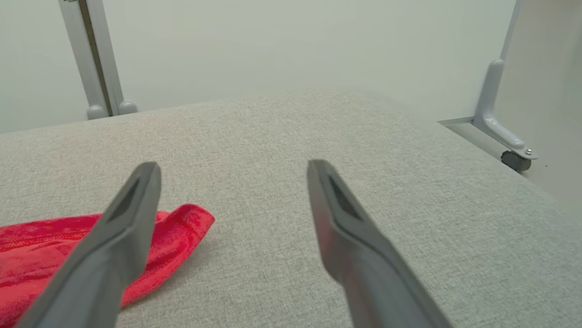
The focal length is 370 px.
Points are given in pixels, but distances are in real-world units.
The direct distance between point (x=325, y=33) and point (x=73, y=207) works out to 71.8 centimetres.
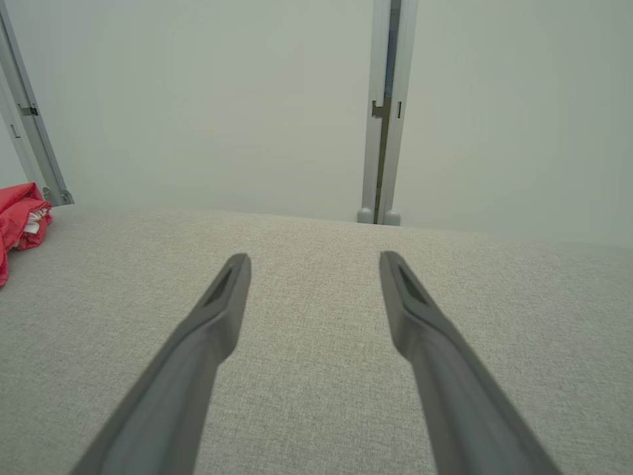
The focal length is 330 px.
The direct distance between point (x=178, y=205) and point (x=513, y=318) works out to 92.1 centimetres.
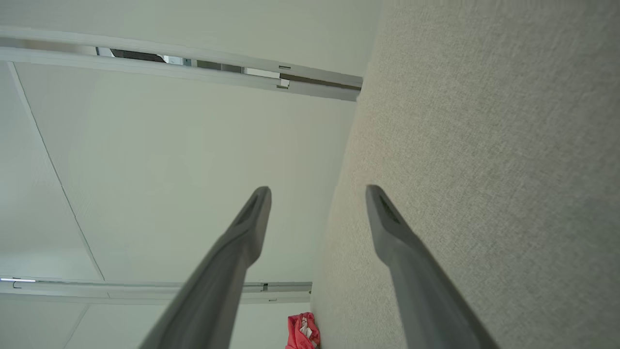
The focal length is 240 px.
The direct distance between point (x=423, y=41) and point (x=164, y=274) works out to 136.4 centimetres.
